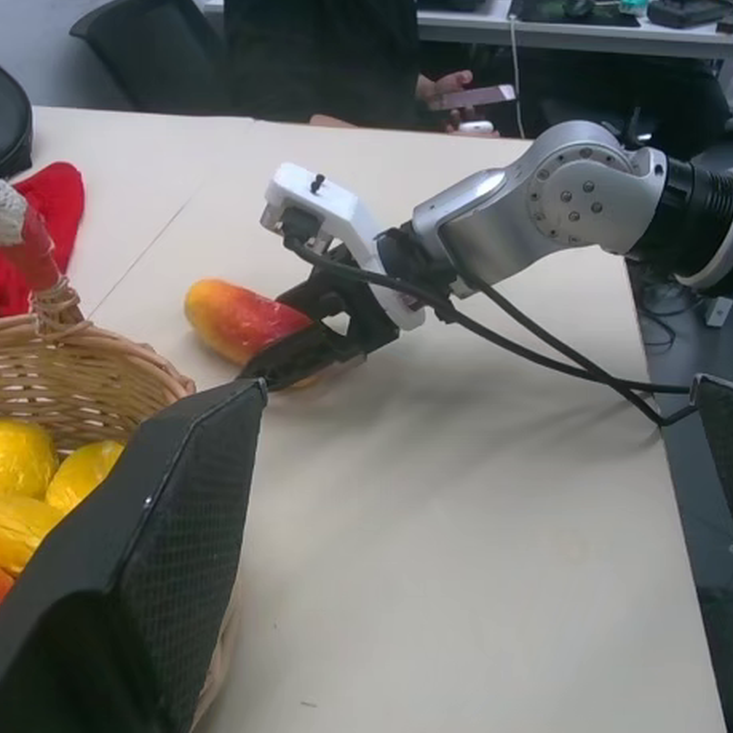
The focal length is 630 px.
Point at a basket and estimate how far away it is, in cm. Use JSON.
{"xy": [42, 366], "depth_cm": 30.2}
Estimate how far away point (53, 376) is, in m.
0.306
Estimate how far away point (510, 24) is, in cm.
108.0
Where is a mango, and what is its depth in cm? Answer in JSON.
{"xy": [237, 321], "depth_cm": 39.7}
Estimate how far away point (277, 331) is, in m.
0.389
